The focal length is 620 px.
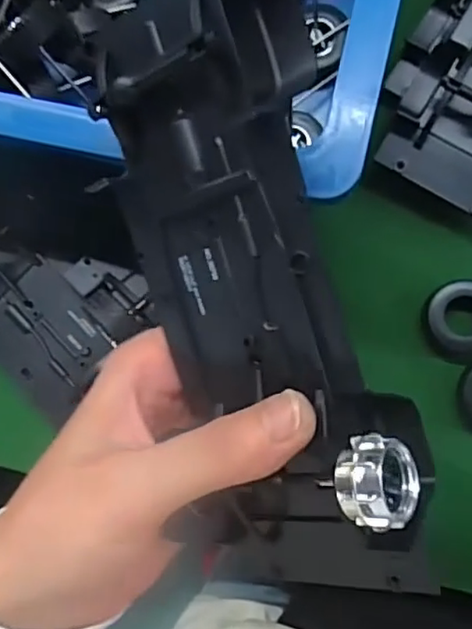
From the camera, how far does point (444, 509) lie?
1.088 ft

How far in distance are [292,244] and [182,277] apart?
4.4 cm

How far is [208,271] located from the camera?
0.20 metres

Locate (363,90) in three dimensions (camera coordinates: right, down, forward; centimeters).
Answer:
(4.8, -8.4, 23.3)

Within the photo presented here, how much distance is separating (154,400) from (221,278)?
5.0cm

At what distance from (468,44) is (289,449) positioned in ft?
0.77

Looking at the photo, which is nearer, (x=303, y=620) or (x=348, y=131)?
(x=348, y=131)

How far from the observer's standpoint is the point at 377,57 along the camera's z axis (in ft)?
0.76

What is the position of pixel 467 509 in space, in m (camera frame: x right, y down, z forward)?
(0.120, 0.101, 0.325)

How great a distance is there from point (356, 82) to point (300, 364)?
11.5 cm

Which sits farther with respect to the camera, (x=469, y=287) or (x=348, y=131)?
(x=469, y=287)

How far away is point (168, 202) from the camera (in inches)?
7.75

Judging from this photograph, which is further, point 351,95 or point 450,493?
point 450,493

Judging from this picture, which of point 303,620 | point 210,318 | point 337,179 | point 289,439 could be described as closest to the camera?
point 289,439

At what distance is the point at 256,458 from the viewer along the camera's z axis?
0.18 m

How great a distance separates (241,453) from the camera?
0.18 m

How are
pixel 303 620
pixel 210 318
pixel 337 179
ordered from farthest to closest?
pixel 303 620 > pixel 337 179 > pixel 210 318

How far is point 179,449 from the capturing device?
0.18 m

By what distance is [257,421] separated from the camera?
17.8 cm

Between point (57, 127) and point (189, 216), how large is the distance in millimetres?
96

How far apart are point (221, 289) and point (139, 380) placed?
4.3 centimetres

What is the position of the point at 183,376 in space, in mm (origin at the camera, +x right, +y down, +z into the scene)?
(-18, 21, 215)

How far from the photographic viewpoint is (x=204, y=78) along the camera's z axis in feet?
0.58
